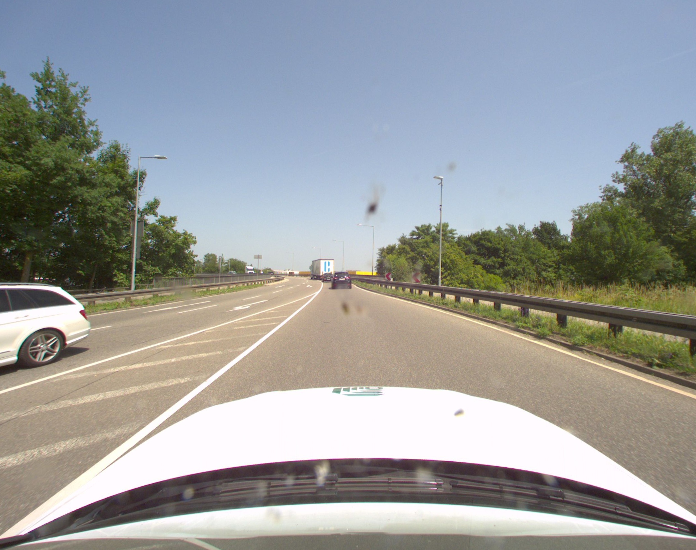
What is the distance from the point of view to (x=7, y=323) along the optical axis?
4.99 metres

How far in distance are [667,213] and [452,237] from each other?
2728cm

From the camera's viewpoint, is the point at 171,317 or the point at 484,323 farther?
the point at 171,317

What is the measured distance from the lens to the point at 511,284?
38.4 metres

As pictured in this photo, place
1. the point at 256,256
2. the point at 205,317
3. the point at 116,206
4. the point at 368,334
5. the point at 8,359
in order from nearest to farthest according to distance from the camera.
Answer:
the point at 8,359 → the point at 368,334 → the point at 205,317 → the point at 116,206 → the point at 256,256

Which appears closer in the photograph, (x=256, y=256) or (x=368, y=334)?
(x=368, y=334)

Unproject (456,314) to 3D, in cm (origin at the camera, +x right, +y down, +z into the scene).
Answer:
(374, 134, 1075)

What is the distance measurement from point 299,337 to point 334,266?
50432mm

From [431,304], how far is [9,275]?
22.0 metres

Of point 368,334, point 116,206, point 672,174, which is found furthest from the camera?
point 672,174

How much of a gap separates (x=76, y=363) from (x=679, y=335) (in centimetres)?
966

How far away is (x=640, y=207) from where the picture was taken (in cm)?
4364

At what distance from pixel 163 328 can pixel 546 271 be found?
58811 mm

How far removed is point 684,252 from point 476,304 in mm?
46862

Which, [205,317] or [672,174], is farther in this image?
[672,174]

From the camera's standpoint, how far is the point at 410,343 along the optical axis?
650 centimetres

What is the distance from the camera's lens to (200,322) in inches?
391

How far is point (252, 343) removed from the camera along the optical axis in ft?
22.5

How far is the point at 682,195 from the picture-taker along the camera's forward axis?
132 feet

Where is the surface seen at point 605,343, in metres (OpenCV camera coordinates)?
(4.74, 1.24, 5.69)

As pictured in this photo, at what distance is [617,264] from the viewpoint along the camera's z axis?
116ft

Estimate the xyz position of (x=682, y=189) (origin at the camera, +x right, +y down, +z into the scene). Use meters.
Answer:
(42.85, -10.74, 38.94)

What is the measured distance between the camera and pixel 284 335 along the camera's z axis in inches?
301
